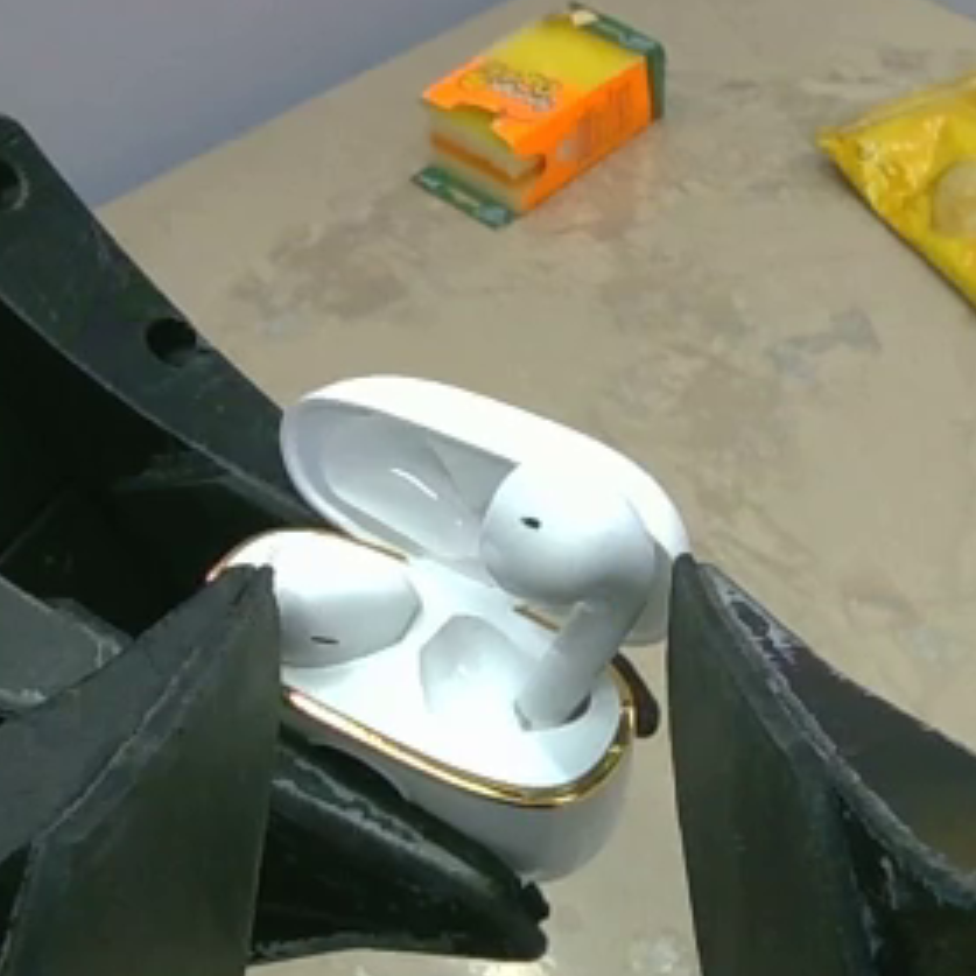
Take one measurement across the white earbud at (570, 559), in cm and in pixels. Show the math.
Physical span ≈ 2.4 cm
Edge pixels: (549, 470), (598, 678)
Apparent span = √((598 − 549)² + (678 − 470)²) = 214 px
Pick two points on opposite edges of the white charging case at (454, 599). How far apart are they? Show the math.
Physical span ≈ 4.5 cm
Edge pixels: (405, 793), (505, 404)
Apparent span = √((505 − 405)² + (793 − 404)²) = 402 px
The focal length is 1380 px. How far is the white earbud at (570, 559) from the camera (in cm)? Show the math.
Distance = focal length × physical span ÷ apparent span = 1380 × 2.4 ÷ 214 = 15.5 cm
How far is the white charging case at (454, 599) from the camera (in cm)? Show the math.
Distance = focal length × physical span ÷ apparent span = 1380 × 4.5 ÷ 402 = 15.4 cm
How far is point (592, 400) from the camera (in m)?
0.633
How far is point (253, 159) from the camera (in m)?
0.789
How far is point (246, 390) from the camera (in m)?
0.187
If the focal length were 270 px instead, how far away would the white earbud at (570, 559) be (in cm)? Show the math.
Distance = focal length × physical span ÷ apparent span = 270 × 2.4 ÷ 214 = 3.0 cm
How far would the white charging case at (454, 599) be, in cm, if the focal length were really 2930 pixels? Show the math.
Distance = focal length × physical span ÷ apparent span = 2930 × 4.5 ÷ 402 = 32.8 cm
